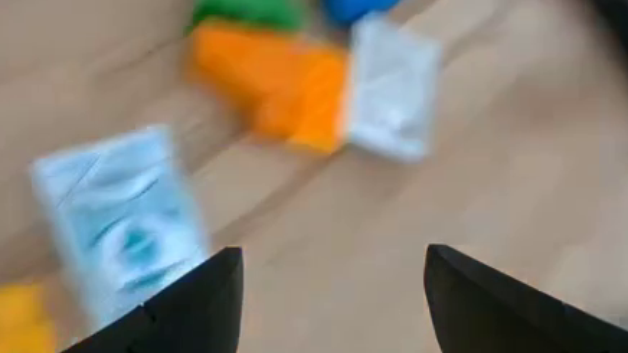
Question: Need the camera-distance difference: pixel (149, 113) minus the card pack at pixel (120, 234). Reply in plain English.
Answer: Approximately 3.9 centimeters.

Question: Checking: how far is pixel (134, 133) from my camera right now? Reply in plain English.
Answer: Close to 23.7 centimeters.

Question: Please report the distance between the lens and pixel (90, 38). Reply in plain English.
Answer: About 25.4 centimeters.

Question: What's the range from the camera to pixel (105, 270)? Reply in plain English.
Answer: The depth is 21.5 centimeters.

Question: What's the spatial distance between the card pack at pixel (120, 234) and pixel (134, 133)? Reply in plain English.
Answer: About 5.3 centimeters apart.

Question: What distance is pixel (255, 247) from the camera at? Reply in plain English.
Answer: Somewhere near 27.5 centimeters.

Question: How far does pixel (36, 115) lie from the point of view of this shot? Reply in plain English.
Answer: 23.2 centimeters from the camera.

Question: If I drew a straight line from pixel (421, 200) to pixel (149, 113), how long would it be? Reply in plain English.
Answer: Around 20.0 centimeters.

